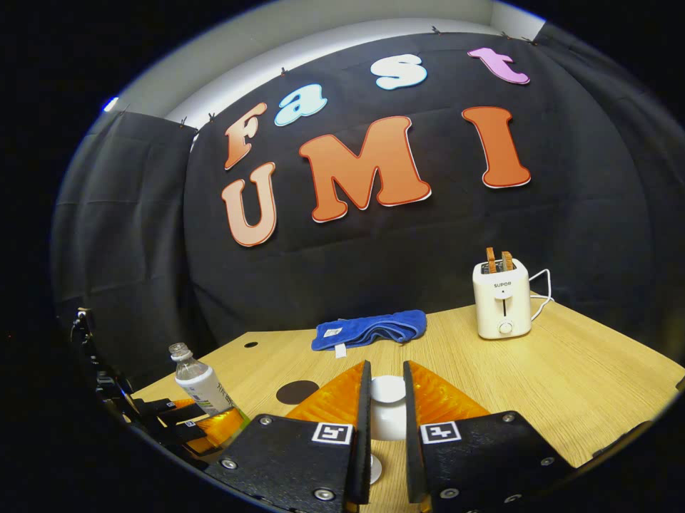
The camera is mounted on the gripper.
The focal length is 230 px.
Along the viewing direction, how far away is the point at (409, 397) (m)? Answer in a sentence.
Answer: The estimated depth of the point at (409, 397) from the camera is 0.092 m.
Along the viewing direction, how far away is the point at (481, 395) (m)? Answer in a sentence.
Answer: The estimated depth of the point at (481, 395) from the camera is 0.218 m.
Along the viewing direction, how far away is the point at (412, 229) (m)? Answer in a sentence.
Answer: The estimated depth of the point at (412, 229) from the camera is 0.574 m.
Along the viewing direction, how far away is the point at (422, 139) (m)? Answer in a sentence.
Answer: The estimated depth of the point at (422, 139) from the camera is 0.518 m.
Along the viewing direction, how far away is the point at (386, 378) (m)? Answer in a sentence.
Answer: The estimated depth of the point at (386, 378) from the camera is 0.122 m.
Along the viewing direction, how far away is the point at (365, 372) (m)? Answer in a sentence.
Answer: The estimated depth of the point at (365, 372) from the camera is 0.127 m.
